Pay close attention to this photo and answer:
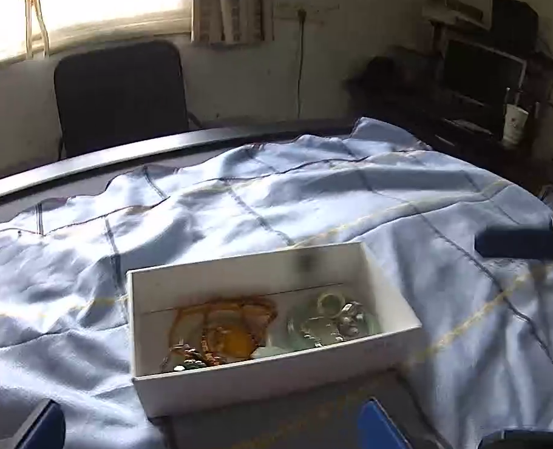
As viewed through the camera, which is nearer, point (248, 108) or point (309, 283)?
point (309, 283)

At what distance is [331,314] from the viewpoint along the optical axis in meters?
0.283

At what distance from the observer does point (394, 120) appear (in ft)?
4.755

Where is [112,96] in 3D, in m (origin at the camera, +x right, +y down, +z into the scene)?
(-0.507, -0.441, 1.089)

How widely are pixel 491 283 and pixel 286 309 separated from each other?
0.216 metres

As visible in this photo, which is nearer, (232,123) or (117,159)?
(117,159)

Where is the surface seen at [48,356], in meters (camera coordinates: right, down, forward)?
(-0.164, 0.091, 0.220)

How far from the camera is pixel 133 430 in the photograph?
0.611 feet

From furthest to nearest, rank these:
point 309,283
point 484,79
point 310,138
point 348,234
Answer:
point 484,79, point 310,138, point 348,234, point 309,283

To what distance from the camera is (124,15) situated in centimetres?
105.6

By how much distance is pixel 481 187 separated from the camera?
0.498m

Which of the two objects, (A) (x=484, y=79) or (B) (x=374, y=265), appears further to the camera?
(A) (x=484, y=79)

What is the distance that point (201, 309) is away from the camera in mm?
270

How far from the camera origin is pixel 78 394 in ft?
0.665

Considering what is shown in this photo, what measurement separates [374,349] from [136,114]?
1146mm

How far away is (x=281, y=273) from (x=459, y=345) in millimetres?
161

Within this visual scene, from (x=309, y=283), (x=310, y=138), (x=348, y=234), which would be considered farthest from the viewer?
(x=310, y=138)

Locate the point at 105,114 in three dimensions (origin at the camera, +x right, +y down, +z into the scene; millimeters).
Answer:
(-534, -381, 1099)

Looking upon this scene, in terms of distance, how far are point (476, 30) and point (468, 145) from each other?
2.179ft

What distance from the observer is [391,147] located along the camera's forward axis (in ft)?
2.100

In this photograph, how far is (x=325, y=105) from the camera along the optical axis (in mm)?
1603

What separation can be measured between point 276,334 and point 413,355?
10.8cm

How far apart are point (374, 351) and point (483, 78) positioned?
1.632 metres
